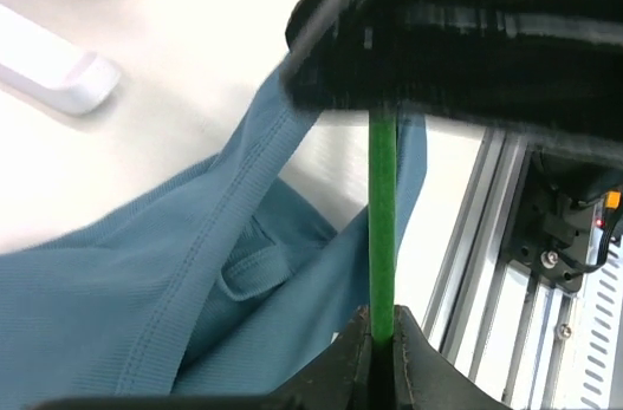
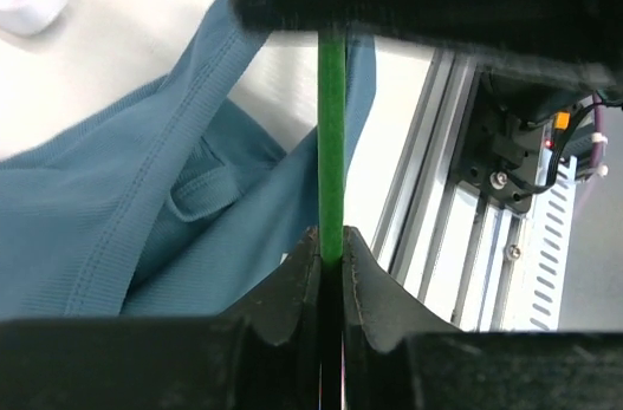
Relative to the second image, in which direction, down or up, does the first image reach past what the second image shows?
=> up
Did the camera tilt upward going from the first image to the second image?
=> no
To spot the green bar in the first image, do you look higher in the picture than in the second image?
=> no
